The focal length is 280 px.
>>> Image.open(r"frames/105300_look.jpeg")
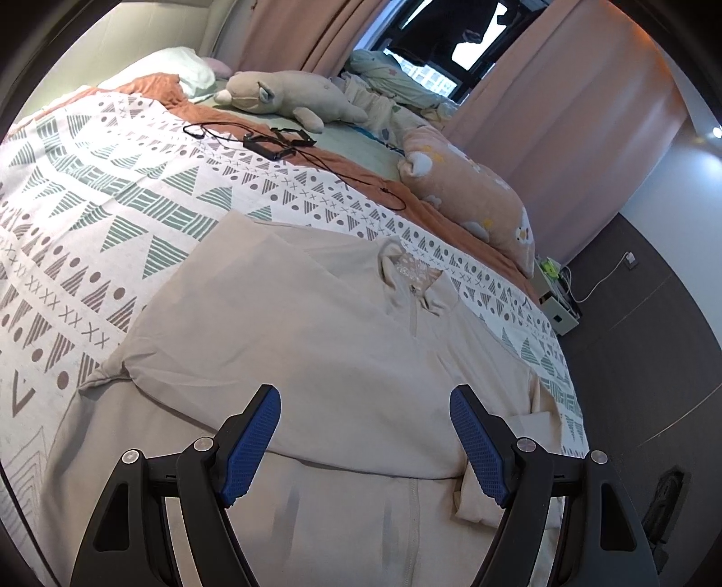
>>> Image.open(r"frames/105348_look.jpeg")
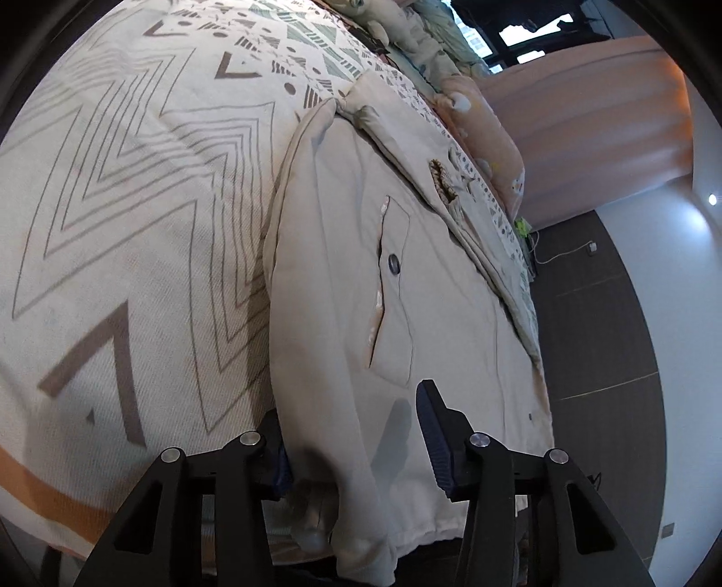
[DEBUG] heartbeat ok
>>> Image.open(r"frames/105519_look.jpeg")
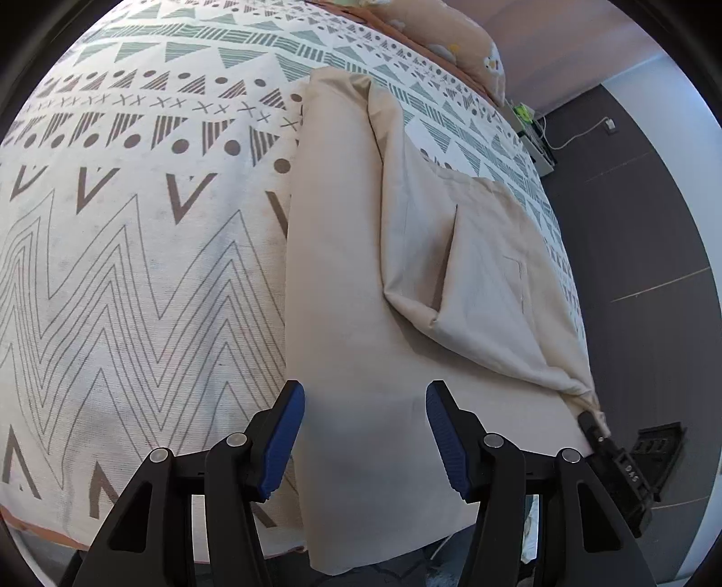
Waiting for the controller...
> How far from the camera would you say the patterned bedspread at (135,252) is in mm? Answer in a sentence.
The patterned bedspread at (135,252) is at a depth of 122 millimetres.
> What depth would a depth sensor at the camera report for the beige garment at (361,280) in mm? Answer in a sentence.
Relative to the camera, the beige garment at (361,280) sits at a depth of 166 millimetres.
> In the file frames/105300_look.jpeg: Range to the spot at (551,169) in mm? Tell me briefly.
The spot at (551,169) sits 1123 millimetres from the camera.
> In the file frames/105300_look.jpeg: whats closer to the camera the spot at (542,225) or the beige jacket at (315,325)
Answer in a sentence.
Weighing the spot at (542,225) against the beige jacket at (315,325) for camera distance, the nearer is the beige jacket at (315,325).
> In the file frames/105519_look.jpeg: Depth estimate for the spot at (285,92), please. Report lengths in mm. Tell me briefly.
The depth at the spot at (285,92) is 218 millimetres.
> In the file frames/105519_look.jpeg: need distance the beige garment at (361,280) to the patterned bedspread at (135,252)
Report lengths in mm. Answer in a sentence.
In the real scene, the beige garment at (361,280) and the patterned bedspread at (135,252) are separated by 144 millimetres, point to point.
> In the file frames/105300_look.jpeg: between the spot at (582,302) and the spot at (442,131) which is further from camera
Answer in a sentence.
Of the spot at (582,302) and the spot at (442,131), the camera is farther from the spot at (582,302).
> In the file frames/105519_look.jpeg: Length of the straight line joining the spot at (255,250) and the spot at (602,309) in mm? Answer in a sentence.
The spot at (255,250) and the spot at (602,309) are 1594 millimetres apart.
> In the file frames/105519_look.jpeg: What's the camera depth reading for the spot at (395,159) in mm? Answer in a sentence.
The distance between the lens and the spot at (395,159) is 202 millimetres.
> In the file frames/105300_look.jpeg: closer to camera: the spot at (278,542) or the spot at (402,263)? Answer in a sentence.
The nearer to the camera, of the spot at (278,542) and the spot at (402,263), is the spot at (278,542).
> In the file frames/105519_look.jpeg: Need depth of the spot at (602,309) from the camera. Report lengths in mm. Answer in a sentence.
The z-distance from the camera to the spot at (602,309) is 1053 millimetres.
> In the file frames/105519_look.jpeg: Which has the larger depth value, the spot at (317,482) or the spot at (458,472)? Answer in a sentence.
Of the spot at (317,482) and the spot at (458,472), the more remote from the camera is the spot at (317,482).
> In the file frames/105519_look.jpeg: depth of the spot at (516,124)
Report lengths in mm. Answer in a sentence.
The spot at (516,124) has a depth from the camera of 1081 millimetres.
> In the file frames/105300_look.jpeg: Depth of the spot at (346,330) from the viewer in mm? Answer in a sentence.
Seen from the camera, the spot at (346,330) lies at a depth of 348 millimetres.
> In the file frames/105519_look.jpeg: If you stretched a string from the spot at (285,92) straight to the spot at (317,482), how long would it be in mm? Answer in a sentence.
The distance from the spot at (285,92) to the spot at (317,482) is 337 millimetres.
